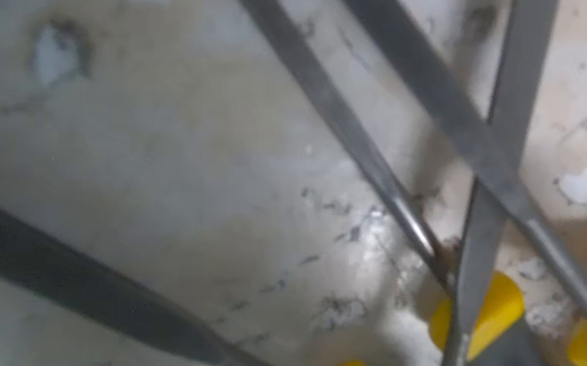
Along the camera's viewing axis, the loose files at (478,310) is 7.3 centimetres out.
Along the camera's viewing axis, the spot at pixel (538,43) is 7.1 centimetres out.
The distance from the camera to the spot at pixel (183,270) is 7.9 centimetres.
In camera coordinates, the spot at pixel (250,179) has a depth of 7.7 centimetres.
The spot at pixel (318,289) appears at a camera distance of 8.4 centimetres.
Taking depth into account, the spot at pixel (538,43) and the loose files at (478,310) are 3.8 centimetres apart.
